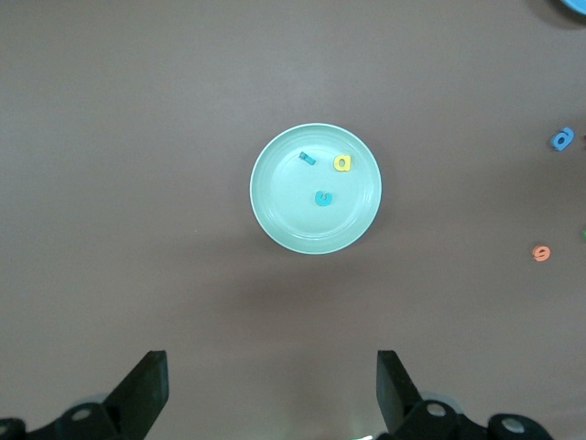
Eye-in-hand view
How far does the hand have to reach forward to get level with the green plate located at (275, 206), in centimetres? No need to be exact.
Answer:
39
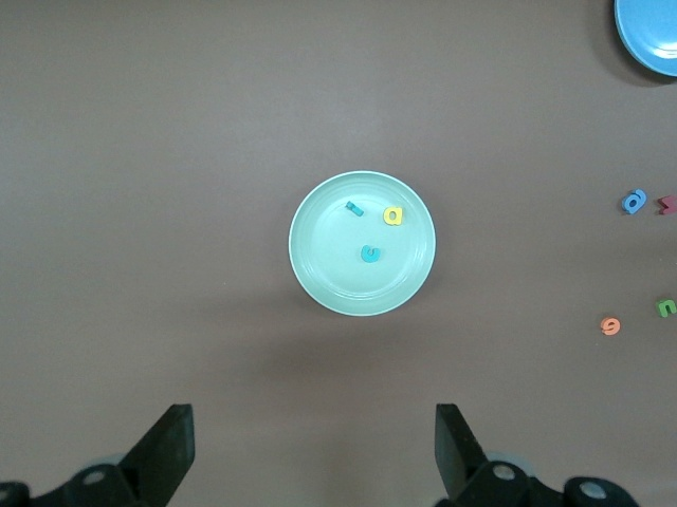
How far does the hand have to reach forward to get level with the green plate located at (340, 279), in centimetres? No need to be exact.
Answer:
41
